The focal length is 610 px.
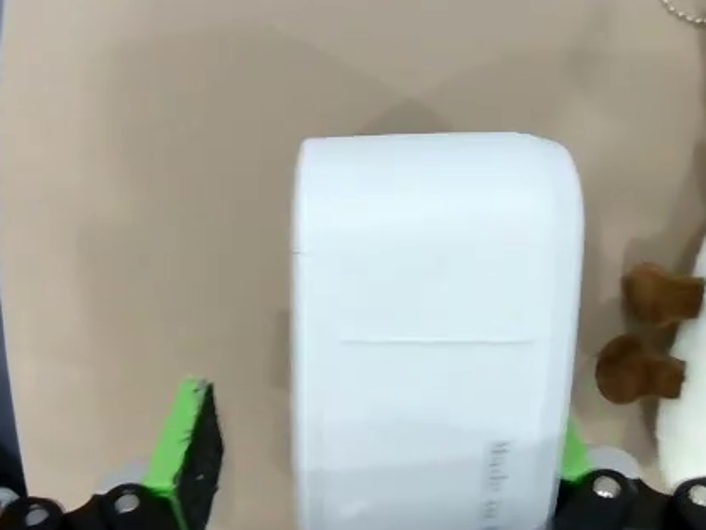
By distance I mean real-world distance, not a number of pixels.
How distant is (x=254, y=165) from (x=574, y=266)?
0.10m

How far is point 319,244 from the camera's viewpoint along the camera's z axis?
9.5cm

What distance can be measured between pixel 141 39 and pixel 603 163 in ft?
0.45

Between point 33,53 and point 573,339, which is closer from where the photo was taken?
point 573,339

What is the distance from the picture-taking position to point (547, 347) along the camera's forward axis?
9.6 centimetres

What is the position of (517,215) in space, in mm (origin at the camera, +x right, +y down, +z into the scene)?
(26, -8, 93)

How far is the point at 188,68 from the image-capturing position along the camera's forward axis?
15.9 cm

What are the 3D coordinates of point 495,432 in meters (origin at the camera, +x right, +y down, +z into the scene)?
(0.024, 0.028, 0.099)

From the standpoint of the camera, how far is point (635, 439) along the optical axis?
0.597 feet

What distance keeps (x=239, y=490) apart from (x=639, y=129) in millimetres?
164

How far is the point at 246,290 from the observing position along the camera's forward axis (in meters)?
0.17

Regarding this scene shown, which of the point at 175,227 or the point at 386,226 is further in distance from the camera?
the point at 175,227

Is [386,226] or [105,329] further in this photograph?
[105,329]

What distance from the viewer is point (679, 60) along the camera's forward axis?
0.16 metres

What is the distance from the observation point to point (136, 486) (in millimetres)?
102

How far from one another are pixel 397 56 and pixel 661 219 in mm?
92

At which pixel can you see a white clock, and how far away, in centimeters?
(435, 363), 9.7 centimeters

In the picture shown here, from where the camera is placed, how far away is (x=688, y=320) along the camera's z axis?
0.489 ft
